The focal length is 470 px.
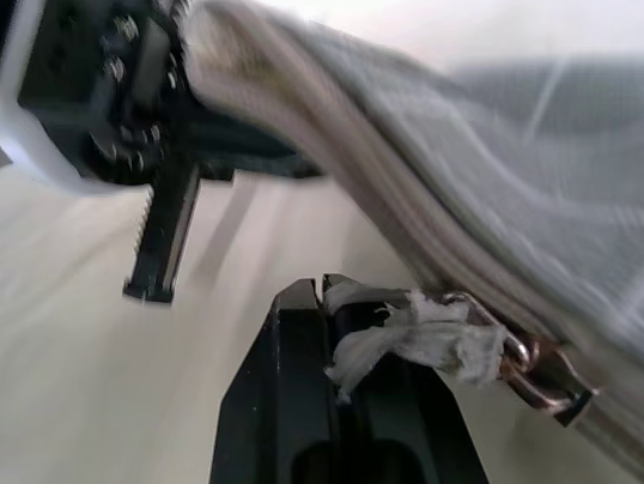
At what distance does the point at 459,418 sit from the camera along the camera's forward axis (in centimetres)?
6.1

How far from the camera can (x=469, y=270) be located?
7.1 cm

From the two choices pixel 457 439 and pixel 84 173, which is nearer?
pixel 457 439

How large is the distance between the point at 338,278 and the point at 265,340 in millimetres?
14

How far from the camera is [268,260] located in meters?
0.176

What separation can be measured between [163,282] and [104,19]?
0.072m

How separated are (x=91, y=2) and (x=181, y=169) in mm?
48

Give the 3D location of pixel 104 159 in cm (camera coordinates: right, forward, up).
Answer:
(-5.8, 12.4, 2.2)

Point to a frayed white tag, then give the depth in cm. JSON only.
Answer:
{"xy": [413, 332], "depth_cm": 6.6}

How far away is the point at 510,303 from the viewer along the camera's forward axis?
0.070 meters

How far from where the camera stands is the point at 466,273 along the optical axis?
7.1 cm

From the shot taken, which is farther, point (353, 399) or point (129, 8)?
point (129, 8)

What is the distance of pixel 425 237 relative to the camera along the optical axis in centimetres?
7.1

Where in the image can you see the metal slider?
[544, 374]

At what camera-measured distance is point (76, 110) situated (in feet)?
0.347

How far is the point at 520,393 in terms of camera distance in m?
0.070

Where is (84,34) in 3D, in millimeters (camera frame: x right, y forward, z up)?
(-52, 102, 46)

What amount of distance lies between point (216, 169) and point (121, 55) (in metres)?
0.045
